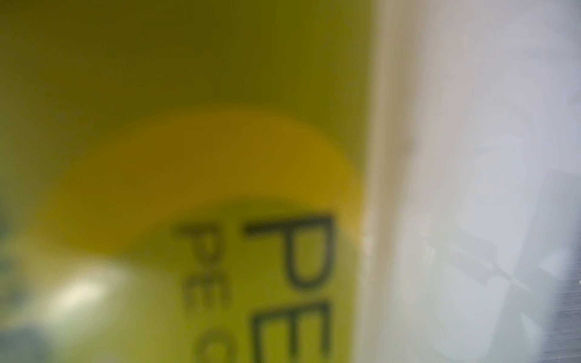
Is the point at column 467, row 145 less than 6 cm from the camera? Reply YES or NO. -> NO
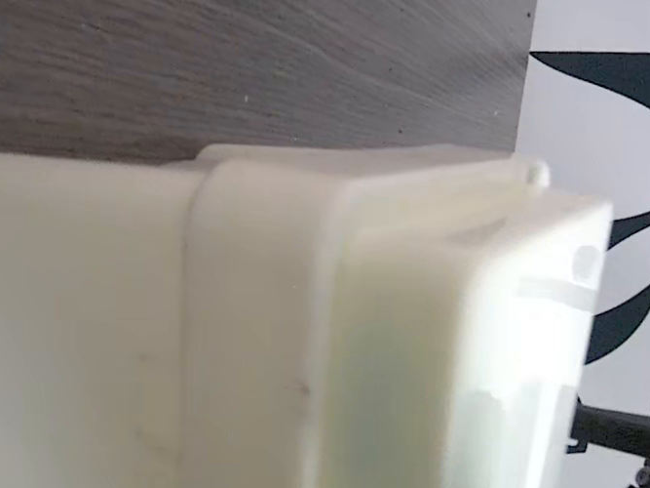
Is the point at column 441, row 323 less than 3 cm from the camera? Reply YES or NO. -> NO
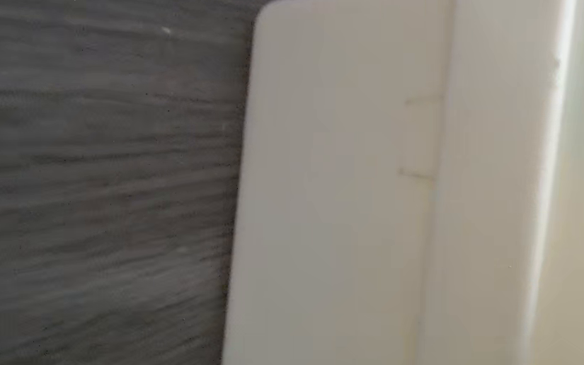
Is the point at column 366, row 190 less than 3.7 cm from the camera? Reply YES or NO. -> NO
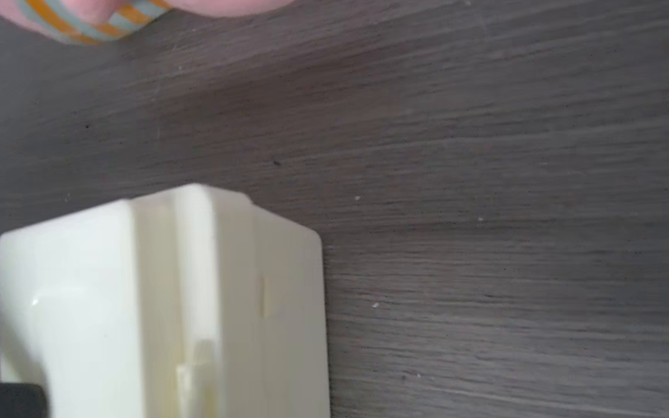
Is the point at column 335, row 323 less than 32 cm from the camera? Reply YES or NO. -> YES
